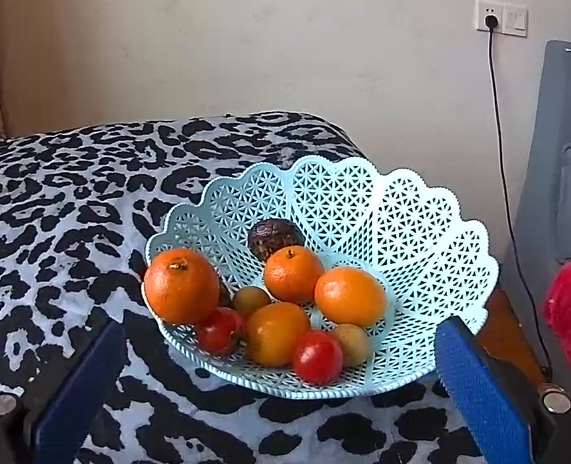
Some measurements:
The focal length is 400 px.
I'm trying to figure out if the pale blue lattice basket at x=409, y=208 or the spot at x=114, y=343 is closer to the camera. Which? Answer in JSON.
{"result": "spot at x=114, y=343"}
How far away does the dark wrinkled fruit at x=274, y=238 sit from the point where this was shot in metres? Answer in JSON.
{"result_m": 0.275}
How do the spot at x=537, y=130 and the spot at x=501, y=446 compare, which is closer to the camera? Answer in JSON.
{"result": "spot at x=501, y=446"}
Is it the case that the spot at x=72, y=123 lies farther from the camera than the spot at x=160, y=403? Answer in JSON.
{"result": true}
